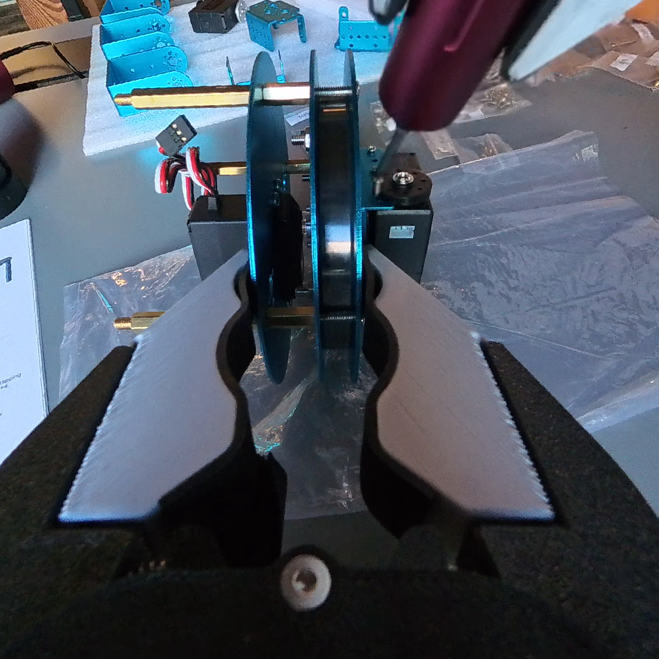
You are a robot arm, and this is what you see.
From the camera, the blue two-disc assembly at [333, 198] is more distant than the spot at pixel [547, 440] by 4.3 cm.
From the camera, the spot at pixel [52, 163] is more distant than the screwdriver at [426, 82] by 24.0 cm.
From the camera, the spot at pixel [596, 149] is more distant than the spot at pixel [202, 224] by 11.7 cm.
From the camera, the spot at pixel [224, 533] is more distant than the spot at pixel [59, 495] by 10.2 cm.
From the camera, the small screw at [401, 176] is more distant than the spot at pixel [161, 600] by 9.5 cm.
